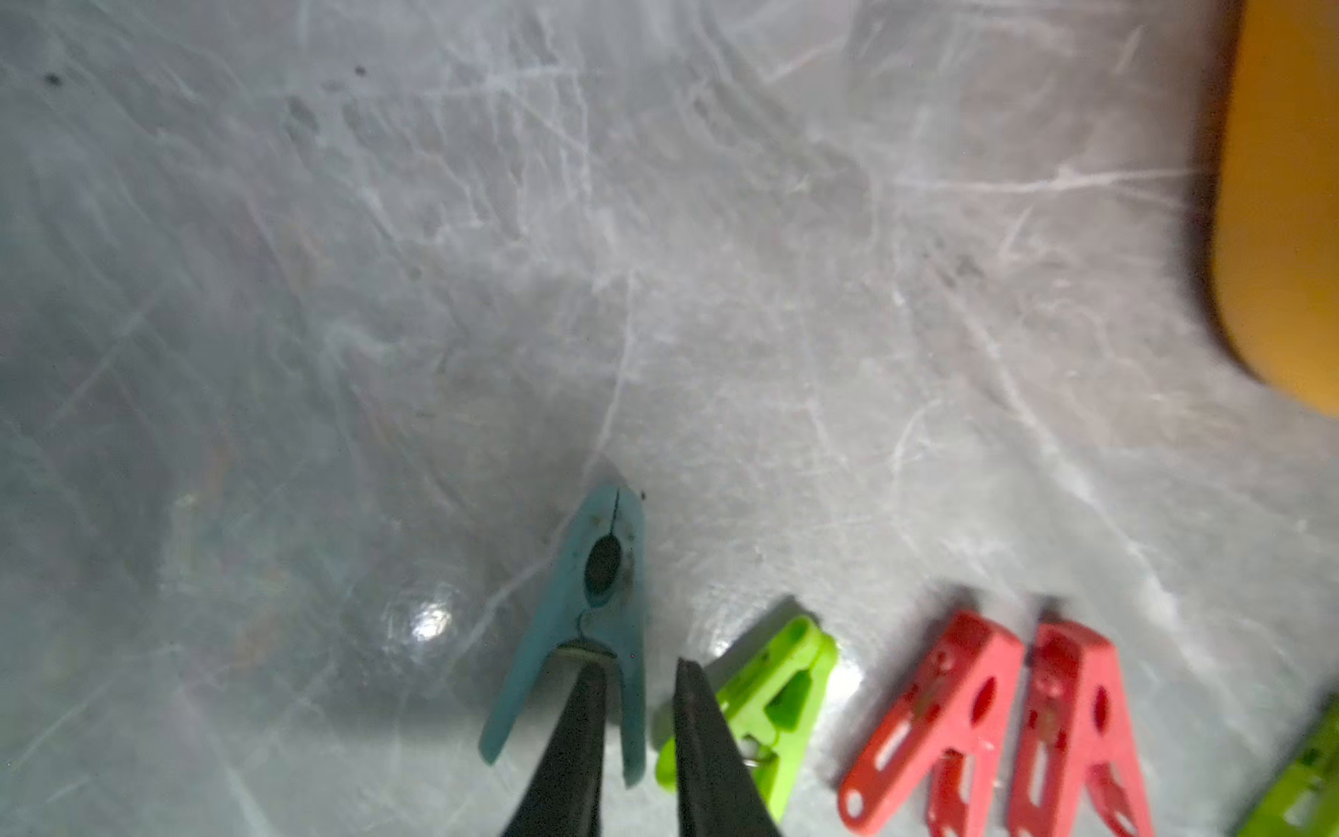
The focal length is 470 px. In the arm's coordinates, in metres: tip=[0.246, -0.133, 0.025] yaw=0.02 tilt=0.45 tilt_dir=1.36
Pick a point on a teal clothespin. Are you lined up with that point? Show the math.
Teal clothespin: at (588, 609)
Spot straight below the gripper: (645, 661)
Gap right in the picture ≈ -0.013 m
Gap up in the picture ≈ 0.011 m
Picture right, in the arm's axes = (cos(yaw), sin(yaw)) = (cos(0.02), sin(0.02)) = (1.000, 0.020)
Picture up, in the arm's axes = (-sin(yaw), cos(yaw)) = (-0.020, 1.000)
Move = gap right × picture right + gap up × picture up = -0.013 × (1.000, 0.020) + 0.011 × (-0.020, 1.000) = (-0.013, 0.011) m
New position = tip + move = (0.246, -0.133) + (-0.013, 0.011) = (0.233, -0.122) m
Distance to move = √((-0.013)² + 0.011²) = 0.017 m
Lined up (within 0.02 m)? 0.017 < 0.02, so yes
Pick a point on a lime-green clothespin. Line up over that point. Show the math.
Lime-green clothespin: at (768, 696)
Spot straight below the gripper: (645, 661)
Gap right in the picture ≈ 0.027 m
Gap up in the picture ≈ -0.008 m
Picture right, in the arm's axes = (cos(yaw), sin(yaw)) = (cos(0.02), sin(0.02)) = (1.000, 0.020)
Picture up, in the arm's axes = (-sin(yaw), cos(yaw)) = (-0.020, 1.000)
Move = gap right × picture right + gap up × picture up = 0.027 × (1.000, 0.020) + (-0.008) × (-0.020, 1.000) = (0.027, -0.007) m
New position = tip + move = (0.246, -0.133) + (0.027, -0.007) = (0.273, -0.140) m
Distance to move = √(0.027² + (-0.007)²) = 0.028 m
Already lined up (within 0.02 m)? 0.028 ≥ 0.02, so no
